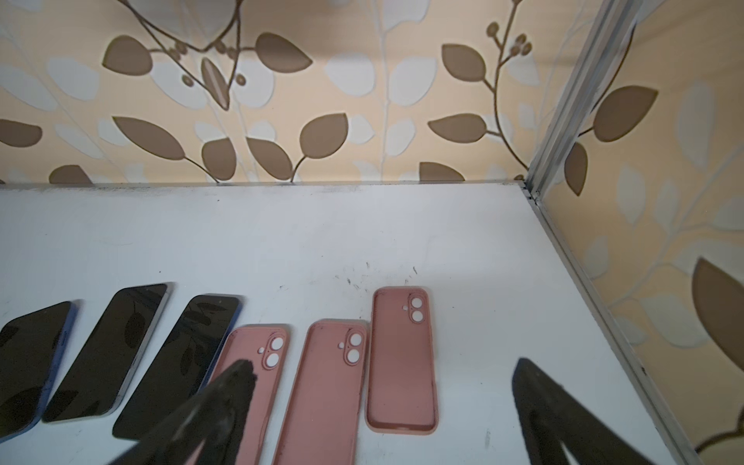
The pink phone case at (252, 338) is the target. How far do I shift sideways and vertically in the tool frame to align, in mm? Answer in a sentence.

Move the gripper 157 millimeters to the left and 173 millimeters down.

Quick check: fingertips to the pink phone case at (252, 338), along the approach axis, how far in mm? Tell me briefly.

It's 169 millimeters.

